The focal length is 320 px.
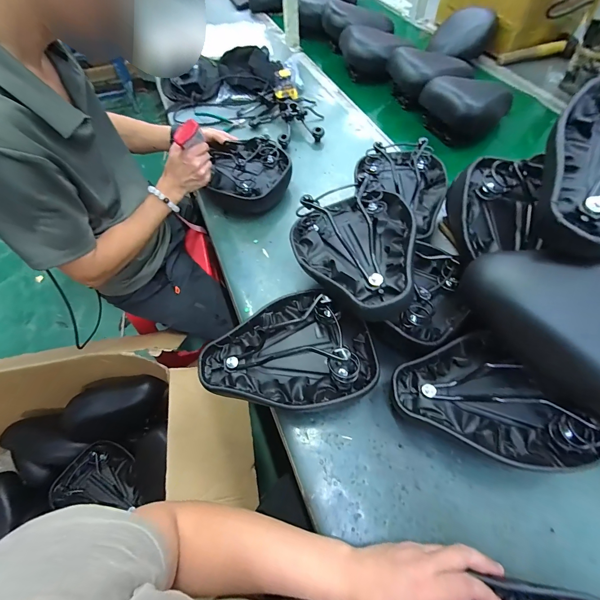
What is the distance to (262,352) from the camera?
1.656 feet

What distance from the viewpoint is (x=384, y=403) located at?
49.6 cm

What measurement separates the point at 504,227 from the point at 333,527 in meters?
0.488

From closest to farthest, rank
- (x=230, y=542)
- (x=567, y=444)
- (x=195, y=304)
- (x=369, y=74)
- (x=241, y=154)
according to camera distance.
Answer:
(x=230, y=542)
(x=567, y=444)
(x=241, y=154)
(x=195, y=304)
(x=369, y=74)

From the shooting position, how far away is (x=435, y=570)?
0.338 metres

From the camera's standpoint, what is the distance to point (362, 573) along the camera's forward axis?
1.138 ft

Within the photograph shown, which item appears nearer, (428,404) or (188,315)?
(428,404)

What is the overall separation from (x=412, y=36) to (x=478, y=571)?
181.0 centimetres

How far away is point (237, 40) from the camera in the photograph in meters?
1.206

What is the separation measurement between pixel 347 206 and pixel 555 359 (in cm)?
38.2

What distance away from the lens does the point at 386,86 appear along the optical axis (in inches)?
41.40

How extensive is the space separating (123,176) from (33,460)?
878mm

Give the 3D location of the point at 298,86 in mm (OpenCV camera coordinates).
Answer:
(-4, -689, 1022)

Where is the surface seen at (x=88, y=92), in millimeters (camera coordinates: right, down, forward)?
(-401, -392, 598)

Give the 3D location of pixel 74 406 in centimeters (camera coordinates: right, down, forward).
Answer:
(-61.2, 29.0, 85.9)

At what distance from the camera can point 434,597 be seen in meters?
0.323

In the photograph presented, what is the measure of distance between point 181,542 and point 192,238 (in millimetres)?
899

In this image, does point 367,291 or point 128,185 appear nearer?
point 367,291

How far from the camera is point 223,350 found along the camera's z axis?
506 mm

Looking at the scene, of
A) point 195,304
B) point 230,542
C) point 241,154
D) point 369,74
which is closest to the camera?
point 230,542

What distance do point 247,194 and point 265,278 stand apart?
0.646ft

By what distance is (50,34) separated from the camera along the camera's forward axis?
502 mm

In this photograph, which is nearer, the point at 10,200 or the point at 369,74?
the point at 10,200
